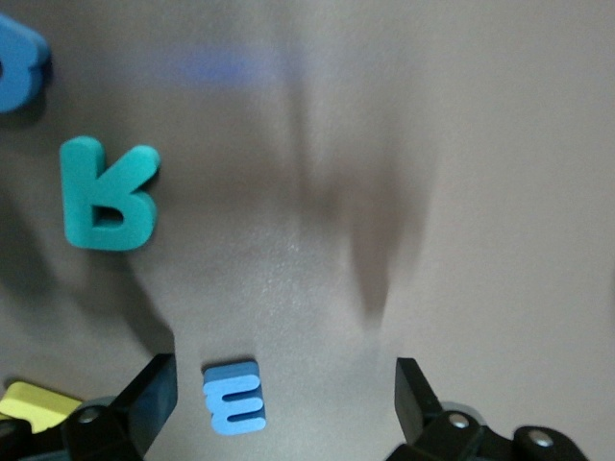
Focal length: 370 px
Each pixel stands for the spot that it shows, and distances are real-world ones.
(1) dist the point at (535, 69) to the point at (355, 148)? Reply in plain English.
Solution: Somewhere around 0.068m.
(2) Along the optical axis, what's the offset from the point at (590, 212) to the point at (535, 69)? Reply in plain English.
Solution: My estimate is -0.034m.
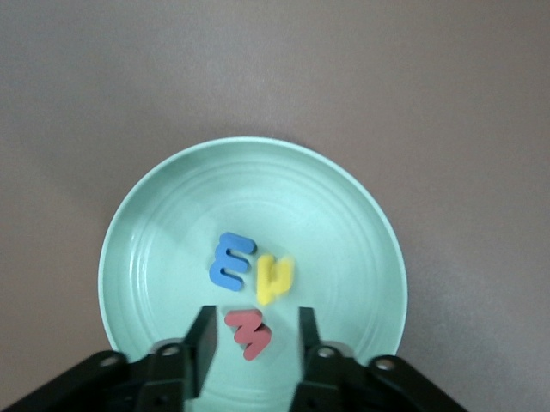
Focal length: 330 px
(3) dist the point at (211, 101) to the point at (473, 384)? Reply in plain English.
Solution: Somewhere around 0.270m.
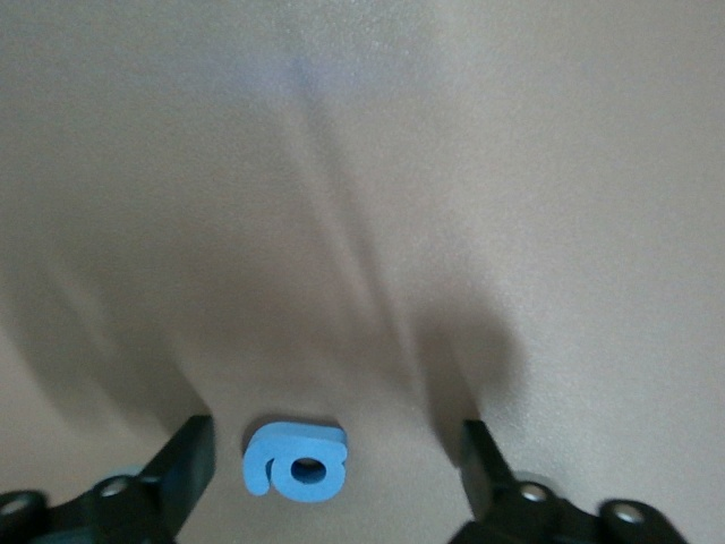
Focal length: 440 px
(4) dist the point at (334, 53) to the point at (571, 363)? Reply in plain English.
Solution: Somewhere around 0.118m.
